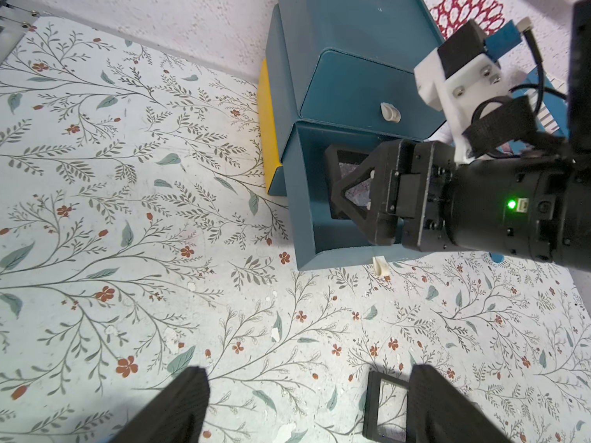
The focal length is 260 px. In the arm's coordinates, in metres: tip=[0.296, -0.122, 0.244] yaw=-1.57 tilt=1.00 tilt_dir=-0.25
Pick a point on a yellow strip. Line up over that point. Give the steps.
Yellow strip: pixel (270, 151)
Going straight down, the gripper lands at: (237, 377)
Offset right in the image ≈ 0.004 m
Offset up in the image ≈ 0.272 m
Image right, in the arm's axes = (cos(yaw), sin(yaw)) = (cos(-1.57), sin(-1.57)) = (0.001, -1.000)
Image up, in the arm's axes = (-sin(yaw), cos(yaw)) = (1.000, 0.001)
Move = offset right × image right + offset up × image up = 0.004 × (0.001, -1.000) + 0.272 × (1.000, 0.001) = (0.272, -0.004) m
Target = tip + move = (0.296, -0.122) + (0.272, -0.004) = (0.568, -0.126) m
Distance to move = √(0.272² + (-0.004)²) = 0.272 m
Lined up already (within 0.02 m)? 0.272 ≥ 0.02, so no
